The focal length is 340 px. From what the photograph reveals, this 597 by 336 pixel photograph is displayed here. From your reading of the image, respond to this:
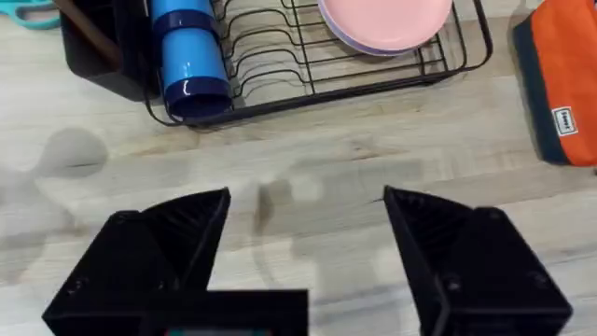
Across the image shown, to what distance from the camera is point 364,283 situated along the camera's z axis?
44.7 centimetres

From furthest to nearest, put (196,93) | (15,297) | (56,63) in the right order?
(56,63)
(15,297)
(196,93)

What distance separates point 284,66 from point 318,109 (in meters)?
0.076

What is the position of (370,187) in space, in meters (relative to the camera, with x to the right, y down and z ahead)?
(0.092, 0.032, 0.463)

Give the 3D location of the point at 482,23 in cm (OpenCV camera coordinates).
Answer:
(21.3, -16.5, 40.2)

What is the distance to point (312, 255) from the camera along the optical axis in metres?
0.446

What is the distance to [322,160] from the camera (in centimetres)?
46.2

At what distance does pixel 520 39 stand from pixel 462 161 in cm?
19.8

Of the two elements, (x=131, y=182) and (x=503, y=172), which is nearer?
(x=131, y=182)

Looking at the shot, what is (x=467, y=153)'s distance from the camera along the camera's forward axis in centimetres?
47.7

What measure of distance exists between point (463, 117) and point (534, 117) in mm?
102

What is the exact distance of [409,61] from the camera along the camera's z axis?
19.10 inches

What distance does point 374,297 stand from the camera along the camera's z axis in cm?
44.5

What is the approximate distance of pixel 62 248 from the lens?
426 millimetres

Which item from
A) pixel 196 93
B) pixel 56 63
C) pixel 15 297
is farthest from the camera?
pixel 56 63

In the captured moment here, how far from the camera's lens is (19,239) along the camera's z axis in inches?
16.70

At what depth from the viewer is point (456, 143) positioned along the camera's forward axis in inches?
18.81

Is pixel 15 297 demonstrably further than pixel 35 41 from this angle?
No

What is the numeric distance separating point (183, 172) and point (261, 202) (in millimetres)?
110

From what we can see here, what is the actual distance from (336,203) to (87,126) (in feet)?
1.122

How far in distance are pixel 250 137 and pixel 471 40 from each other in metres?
0.350

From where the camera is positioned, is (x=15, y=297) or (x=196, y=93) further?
(x=15, y=297)

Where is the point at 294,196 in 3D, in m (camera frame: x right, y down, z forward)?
(-0.011, 0.044, 0.454)
